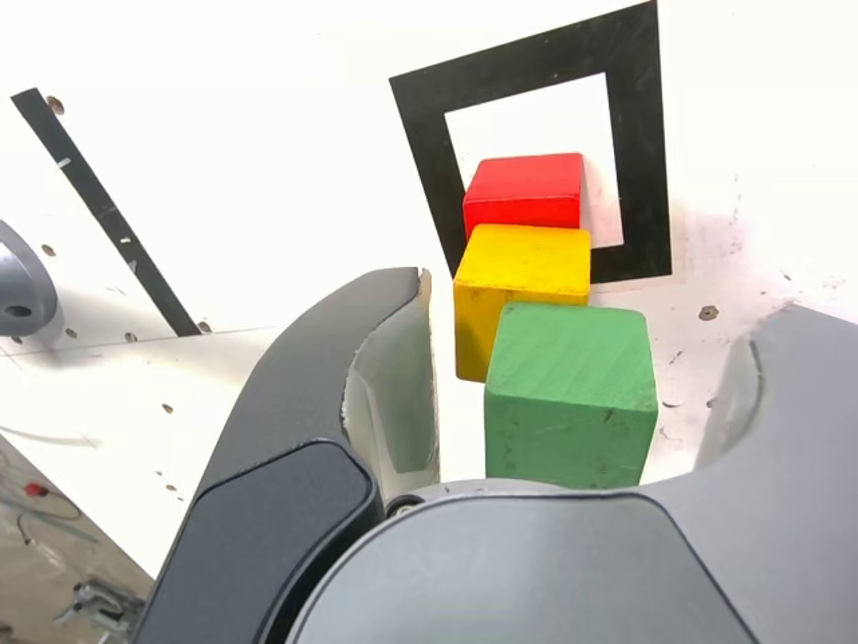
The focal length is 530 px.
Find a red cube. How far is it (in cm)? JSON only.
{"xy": [526, 193], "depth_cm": 18.0}
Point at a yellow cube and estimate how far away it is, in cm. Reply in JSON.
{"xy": [520, 259], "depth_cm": 16.1}
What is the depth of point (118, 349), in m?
0.35
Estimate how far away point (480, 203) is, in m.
0.18
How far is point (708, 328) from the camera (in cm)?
23.5
